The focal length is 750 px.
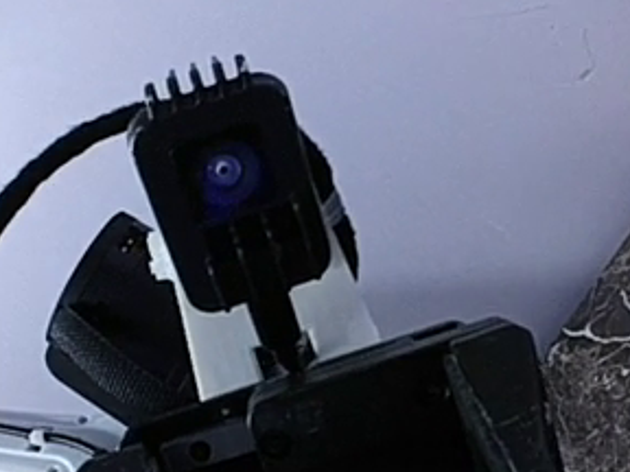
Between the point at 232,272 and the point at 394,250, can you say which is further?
the point at 394,250

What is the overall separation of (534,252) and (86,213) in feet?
1.370

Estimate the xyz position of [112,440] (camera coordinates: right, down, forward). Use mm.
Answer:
(-91, 88, 316)

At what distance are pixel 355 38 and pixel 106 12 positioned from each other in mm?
226

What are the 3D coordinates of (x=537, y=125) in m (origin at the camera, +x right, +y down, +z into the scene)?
(0.209, -0.108, 0.692)

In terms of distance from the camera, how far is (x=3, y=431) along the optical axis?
335 mm

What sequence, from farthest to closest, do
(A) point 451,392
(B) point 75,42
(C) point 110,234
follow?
(B) point 75,42 → (C) point 110,234 → (A) point 451,392

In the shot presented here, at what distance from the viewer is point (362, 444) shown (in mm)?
179

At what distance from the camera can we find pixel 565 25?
0.688 metres

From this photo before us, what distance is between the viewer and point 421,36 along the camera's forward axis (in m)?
0.673

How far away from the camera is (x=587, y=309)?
63.5cm

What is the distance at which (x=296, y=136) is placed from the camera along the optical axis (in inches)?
6.50

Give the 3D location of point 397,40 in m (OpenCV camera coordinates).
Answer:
(0.072, -0.180, 0.671)

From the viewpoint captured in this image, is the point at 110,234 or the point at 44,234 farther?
the point at 44,234

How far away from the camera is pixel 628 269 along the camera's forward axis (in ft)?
2.016

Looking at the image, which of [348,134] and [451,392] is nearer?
[451,392]

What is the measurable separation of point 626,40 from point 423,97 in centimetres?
22.4

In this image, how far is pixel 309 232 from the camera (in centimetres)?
17.6

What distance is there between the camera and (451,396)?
0.166 m

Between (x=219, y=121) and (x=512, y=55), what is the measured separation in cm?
58.1

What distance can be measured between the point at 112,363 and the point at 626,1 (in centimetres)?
64.7

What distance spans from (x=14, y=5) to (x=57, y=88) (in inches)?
3.57

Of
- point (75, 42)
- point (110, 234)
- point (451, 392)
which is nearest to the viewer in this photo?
point (451, 392)
